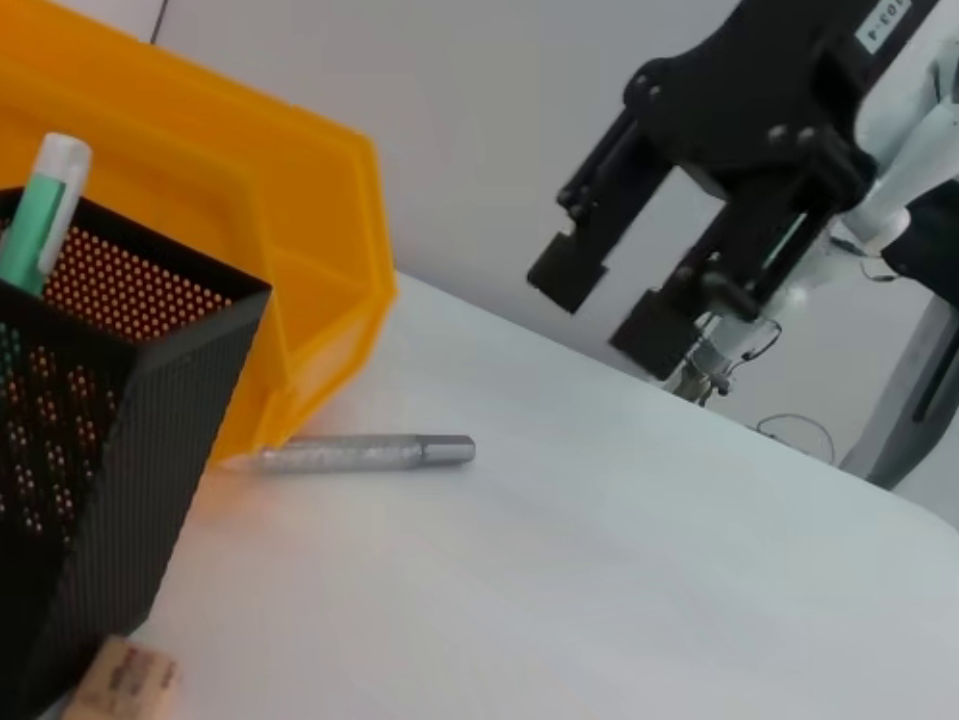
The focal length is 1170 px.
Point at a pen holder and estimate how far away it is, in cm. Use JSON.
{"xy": [74, 403], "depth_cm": 25.8}
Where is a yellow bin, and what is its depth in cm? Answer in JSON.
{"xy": [251, 180], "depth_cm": 37.4}
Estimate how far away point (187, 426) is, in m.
0.298
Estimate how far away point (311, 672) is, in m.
0.349
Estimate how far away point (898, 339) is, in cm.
228.6
